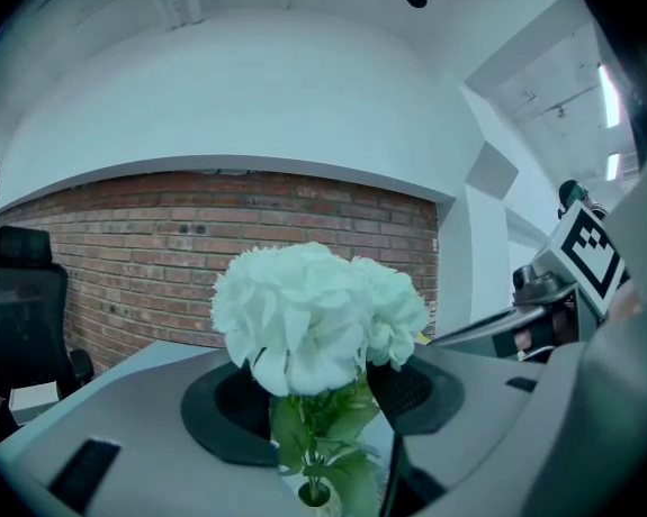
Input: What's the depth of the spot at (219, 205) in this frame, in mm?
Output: The spot at (219, 205) sits about 567 mm away.
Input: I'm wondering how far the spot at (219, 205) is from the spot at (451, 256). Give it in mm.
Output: 1030 mm or so.
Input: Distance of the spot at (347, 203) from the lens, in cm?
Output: Depth: 68.0 cm.
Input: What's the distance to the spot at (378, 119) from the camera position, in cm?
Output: I'd say 58.0 cm.
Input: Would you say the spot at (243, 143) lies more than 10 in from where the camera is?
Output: yes
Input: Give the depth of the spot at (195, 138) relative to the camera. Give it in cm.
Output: Somewhere near 42.3 cm.
